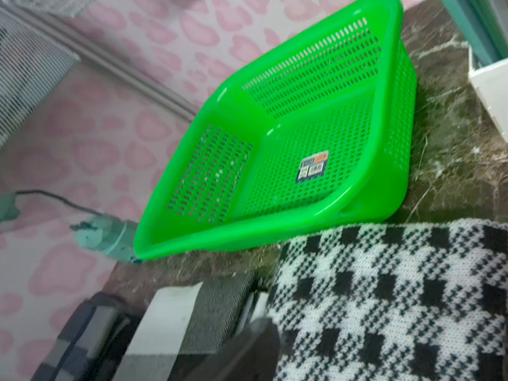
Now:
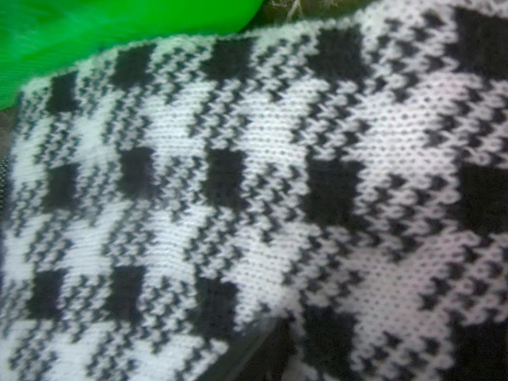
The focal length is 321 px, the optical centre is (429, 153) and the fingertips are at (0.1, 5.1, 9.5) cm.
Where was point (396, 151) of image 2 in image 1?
[459, 276]
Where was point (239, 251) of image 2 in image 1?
[388, 320]
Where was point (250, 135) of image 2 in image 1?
[400, 268]
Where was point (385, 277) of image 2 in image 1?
[452, 329]
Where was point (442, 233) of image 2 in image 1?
[475, 310]
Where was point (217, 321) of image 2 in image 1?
[372, 354]
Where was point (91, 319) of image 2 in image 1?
[308, 355]
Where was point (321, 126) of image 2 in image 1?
[430, 265]
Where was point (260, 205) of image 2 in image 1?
[401, 298]
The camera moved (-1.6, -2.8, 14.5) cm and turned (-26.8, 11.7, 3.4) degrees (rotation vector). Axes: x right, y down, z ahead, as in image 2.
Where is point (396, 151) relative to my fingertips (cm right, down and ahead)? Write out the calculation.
Match in image 1: (459, 276)
Lens distortion: small, but non-square pixels can throw off triangulation
Depth ≈ 8.4 cm
Right of the camera = (x − centre x) × depth ÷ focal length = (396 − 429) × 8.4 ÷ 321 = -0.9 cm
Down from the camera = (y − centre y) × depth ÷ focal length = (151 − 153) × 8.4 ÷ 321 = -0.1 cm
Offset = (right, down, depth) − fingertips = (-0.9, -0.1, 8.4) − (0.1, 5.1, 9.5) = (-1.0, -5.2, -1.1) cm
Between the fingers? no
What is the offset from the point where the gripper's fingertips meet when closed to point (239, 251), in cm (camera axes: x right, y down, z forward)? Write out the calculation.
Match in image 1: (388, 320)
Lens distortion: small
Corrected for the turn = (388, 320) rotated by (26.8, -11.7, -3.4) degrees = (332, 163)
Disparity in x = 332 − 239 = 93 px
Pixels from centre = 332 − 429 = -97 px
Depth = (focal length × move right − pixels from centre × move ahead) ÷ disparity = (321 × (-1.6) − (-97) × 14.5) ÷ 93 = (-513.6 − (-1406.5)) ÷ 93 = 892.9 ÷ 93 = 9.6 cm
Right of the camera = (x − centre x) × depth ÷ focal length = (239 − 429) × 9.6 ÷ 321 = -5.7 cm
Down from the camera = (y − centre y) × depth ÷ focal length = (251 − 153) × 9.6 ÷ 321 = 2.9 cm
Offset = (right, down, depth) − fingertips = (-5.7, 2.9, 9.6) − (0.1, 5.1, 9.5) = (-5.8, -2.2, 0.1) cm
Between the fingers? no
